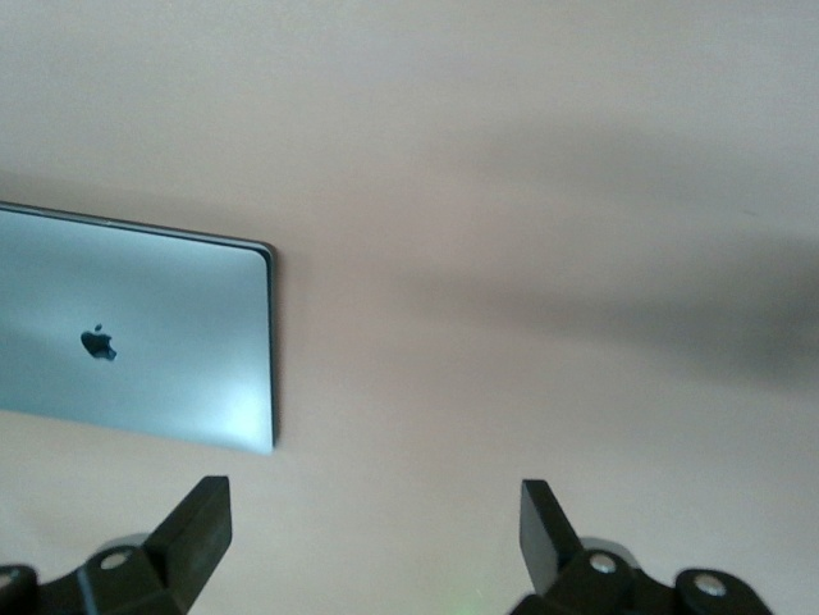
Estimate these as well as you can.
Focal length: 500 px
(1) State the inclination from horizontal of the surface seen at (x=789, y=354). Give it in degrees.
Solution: Approx. 0°.
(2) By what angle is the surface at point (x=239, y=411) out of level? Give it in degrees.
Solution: Approx. 1°.
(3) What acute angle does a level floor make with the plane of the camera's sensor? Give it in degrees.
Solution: Approx. 28°.
